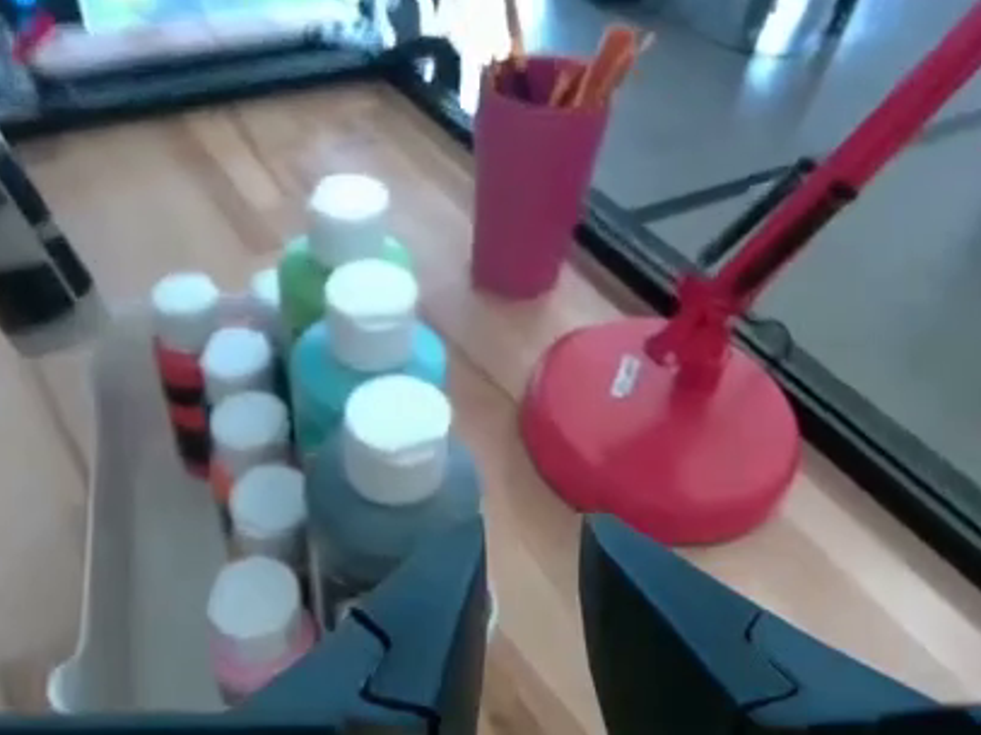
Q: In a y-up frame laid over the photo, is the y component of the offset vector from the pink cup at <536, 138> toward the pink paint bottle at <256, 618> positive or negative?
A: Negative.
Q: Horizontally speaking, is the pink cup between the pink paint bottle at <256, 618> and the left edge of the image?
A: No.
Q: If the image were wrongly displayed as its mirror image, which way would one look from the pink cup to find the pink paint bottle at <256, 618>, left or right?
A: Right.
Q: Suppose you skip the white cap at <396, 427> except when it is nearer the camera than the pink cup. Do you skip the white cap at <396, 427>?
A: No.
